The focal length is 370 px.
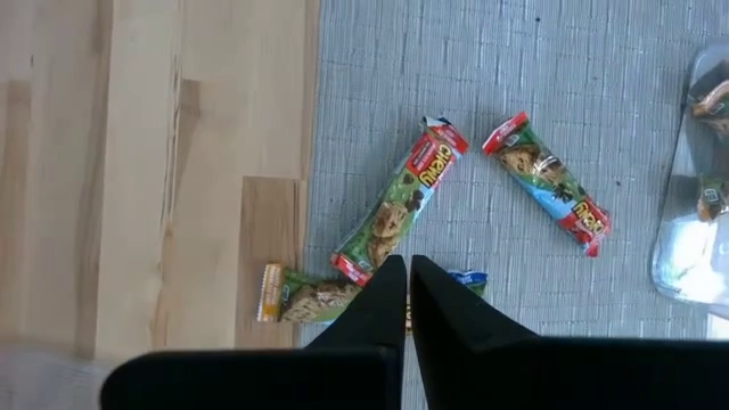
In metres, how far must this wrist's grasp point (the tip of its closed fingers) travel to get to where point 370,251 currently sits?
0.153

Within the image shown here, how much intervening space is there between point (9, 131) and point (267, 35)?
0.574 feet

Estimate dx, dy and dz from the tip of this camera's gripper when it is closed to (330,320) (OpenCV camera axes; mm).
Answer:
(-37, 62, 149)

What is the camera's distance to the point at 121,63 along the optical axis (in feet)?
0.796

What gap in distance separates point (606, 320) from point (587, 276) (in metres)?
0.044

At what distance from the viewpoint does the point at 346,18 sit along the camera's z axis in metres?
0.268

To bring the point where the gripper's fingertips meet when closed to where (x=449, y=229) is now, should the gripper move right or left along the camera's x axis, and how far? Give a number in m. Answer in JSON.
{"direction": "right", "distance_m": 0.052}

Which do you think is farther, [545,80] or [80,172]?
[545,80]

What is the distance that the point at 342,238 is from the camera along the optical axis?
27.2cm

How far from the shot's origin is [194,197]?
25.3 cm

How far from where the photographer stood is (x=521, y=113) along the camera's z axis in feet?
0.911

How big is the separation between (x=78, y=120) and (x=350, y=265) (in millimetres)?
204

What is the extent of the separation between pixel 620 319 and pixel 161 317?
36.6cm

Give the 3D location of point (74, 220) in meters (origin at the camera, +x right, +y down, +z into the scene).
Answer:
(-0.194, 0.009, 0.241)

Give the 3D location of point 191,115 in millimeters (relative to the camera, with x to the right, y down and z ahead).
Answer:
(-121, -62, 251)

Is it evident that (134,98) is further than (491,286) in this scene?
No

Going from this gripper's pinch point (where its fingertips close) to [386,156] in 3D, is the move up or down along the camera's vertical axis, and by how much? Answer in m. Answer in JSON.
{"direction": "up", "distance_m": 0.055}

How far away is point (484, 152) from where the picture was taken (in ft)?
0.931

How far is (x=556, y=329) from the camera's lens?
0.304m

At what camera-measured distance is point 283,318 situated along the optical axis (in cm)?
25.6

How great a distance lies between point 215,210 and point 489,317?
0.229 metres

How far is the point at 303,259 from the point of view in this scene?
0.267 m

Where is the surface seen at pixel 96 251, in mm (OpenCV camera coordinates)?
(-181, 30, 243)

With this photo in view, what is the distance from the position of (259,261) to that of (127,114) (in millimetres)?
132

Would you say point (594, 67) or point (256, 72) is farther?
point (594, 67)
